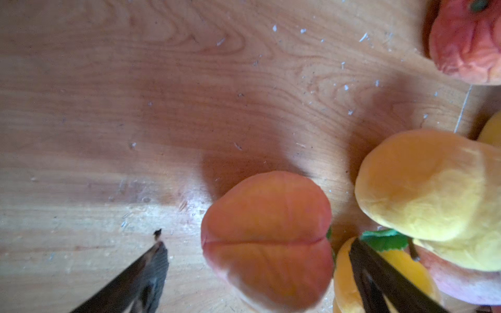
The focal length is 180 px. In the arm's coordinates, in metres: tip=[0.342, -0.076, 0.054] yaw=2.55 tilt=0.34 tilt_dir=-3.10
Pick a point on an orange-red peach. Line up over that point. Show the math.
Orange-red peach: at (267, 238)
Where the gripper would land: (253, 250)
Gap right in the picture ≈ 0.001 m
Gap up in the picture ≈ 0.020 m
Picture right, in the arm's axes = (cos(yaw), sin(yaw)) = (cos(2.55), sin(2.55)) = (-0.830, 0.558)
Picture up, in the arm's axes = (-sin(yaw), cos(yaw)) = (-0.558, -0.830)
Move = gap right · picture right + gap up · picture up = 0.001 · (-0.830, 0.558) + 0.020 · (-0.558, -0.830) = (-0.012, -0.016) m
New position = tip + move = (0.342, -0.076) + (-0.012, -0.016) = (0.330, -0.092) m
Length of the move = √((-0.012)² + (-0.016)²) = 0.02000 m
Lined up before moving (within 0.02 m)? 0.02000 ≥ 0.02, so no
